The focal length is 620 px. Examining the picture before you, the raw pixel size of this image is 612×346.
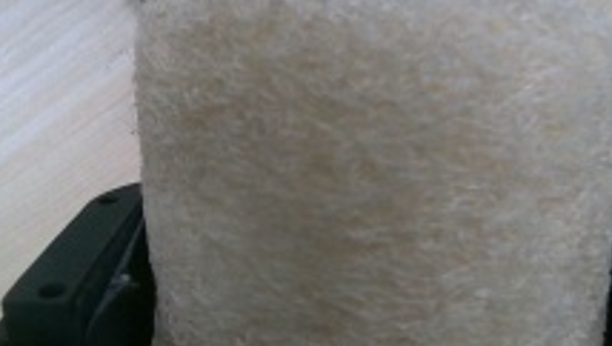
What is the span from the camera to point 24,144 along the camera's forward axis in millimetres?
225

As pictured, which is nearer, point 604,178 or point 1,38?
point 604,178

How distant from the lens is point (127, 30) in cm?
23.8

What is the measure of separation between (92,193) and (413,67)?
19.7cm

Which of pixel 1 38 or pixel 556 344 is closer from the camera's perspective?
pixel 556 344

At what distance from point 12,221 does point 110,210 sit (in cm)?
15.8

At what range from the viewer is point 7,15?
0.222m

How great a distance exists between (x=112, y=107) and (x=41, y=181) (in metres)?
0.038

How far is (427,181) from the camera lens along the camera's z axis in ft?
0.209

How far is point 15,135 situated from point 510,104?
0.670ft

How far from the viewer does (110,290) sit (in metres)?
0.074

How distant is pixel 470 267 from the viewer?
0.067 metres

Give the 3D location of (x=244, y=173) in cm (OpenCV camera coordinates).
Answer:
(-0.7, 0.0, 6.7)

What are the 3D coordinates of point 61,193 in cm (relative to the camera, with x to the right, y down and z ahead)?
(-9.1, 0.8, 23.0)

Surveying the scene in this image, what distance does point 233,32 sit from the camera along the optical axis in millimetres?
63

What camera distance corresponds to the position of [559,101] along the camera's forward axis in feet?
0.211

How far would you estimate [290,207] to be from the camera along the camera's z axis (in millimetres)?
66

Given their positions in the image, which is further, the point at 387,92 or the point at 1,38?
the point at 1,38

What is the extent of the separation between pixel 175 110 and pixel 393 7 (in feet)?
0.083

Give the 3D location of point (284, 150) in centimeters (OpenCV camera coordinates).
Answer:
(-0.2, -0.2, 6.5)

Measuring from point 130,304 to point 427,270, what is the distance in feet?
0.123
